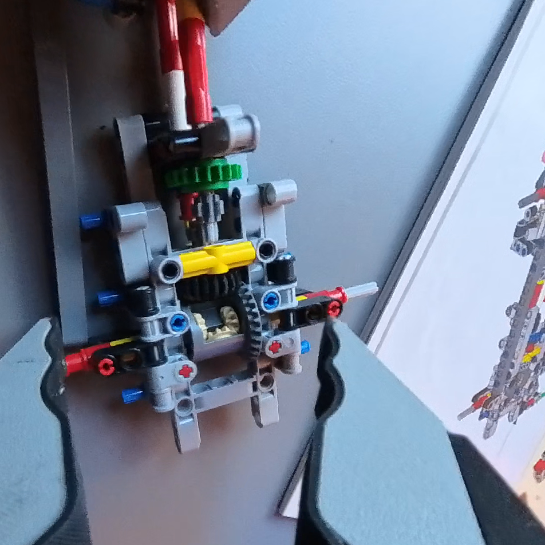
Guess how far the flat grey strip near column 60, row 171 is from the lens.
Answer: The flat grey strip near column 60, row 171 is at a depth of 13.5 centimeters.
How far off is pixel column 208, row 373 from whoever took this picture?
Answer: The z-distance from the camera to pixel column 208, row 373 is 16.5 centimeters.
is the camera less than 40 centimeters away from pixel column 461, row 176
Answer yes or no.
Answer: Yes
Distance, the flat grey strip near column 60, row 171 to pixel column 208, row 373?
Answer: In the real scene, the flat grey strip near column 60, row 171 and pixel column 208, row 373 are separated by 8.3 centimeters, point to point.
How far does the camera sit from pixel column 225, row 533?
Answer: Along the camera's viewing axis, pixel column 225, row 533 is 18.6 centimeters out.
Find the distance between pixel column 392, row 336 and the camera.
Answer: The distance from the camera to pixel column 392, row 336 is 21.1 centimeters.
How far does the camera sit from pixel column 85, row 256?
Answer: Pixel column 85, row 256 sits 14.6 centimeters from the camera.
